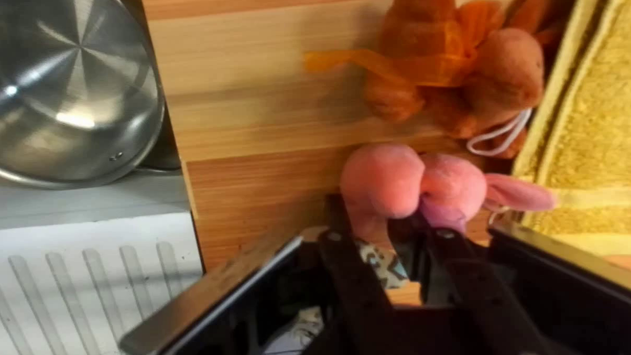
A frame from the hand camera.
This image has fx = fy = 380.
1. Check whether the distance from the camera to the steel pot at pixel x=68, y=94 exceeds 5 inches.
Yes.
2. Quick check: how far is pixel x=236, y=198 from the steel pot at pixel x=68, y=94? Report lengths in inches. Digits only.
4.9
3. From the camera's point of view, which is nearer: pixel x=41, y=133 or pixel x=134, y=27?
pixel x=134, y=27
4. Is pixel x=448, y=45 less than 4 inches away from where the picture was taken?
No.
5. Is pixel x=143, y=191 less than 11 inches from the camera?
Yes.
6. What's the depth to pixel x=161, y=42? Report lengths in inches. Digits only.
6.0
7. How far does the camera sit from pixel x=236, y=198? Report lengths in inches. Digits only.
7.1
8. Find the depth of pixel x=308, y=114. Report lengths in inches. Digits only.
6.5
